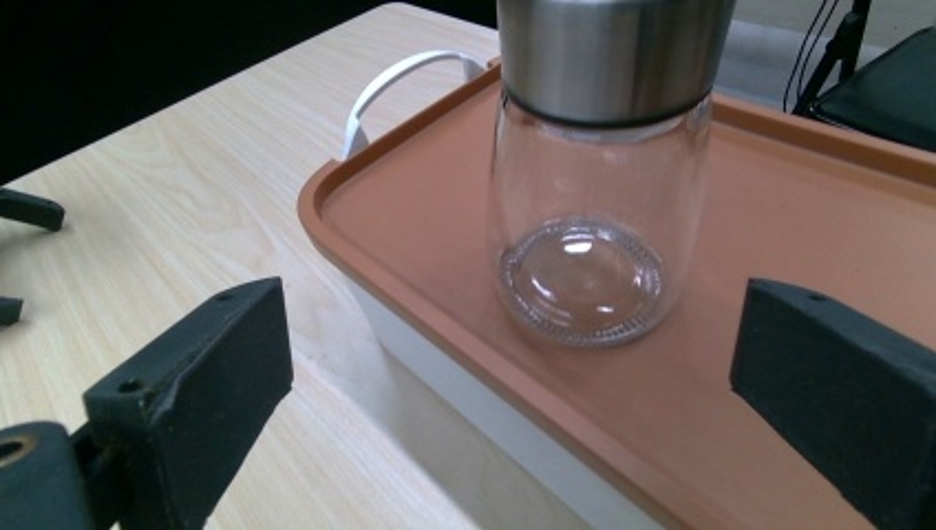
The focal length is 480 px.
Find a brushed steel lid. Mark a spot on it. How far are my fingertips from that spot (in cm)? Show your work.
Where the fingertips would meet: at (505, 292), depth ~ 11.2 cm
Brushed steel lid: at (610, 60), depth ~ 9.3 cm
Forward = object depth - fingertip depth = 9.3 - 11.2 = -1.9 cm
Right of the fingertips ~ 1.9 cm
Down from the fingertips ~ -4.6 cm
Distance = sqrt(forward**2 + right**2 + down**2) = sqrt((-1.9)**2 + 1.9**2 + (-4.6)**2) = 5.3 cm
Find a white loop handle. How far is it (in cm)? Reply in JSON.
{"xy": [356, 138], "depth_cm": 22.5}
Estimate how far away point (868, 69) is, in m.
0.788
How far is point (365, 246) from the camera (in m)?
0.199
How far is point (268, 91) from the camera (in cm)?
49.3
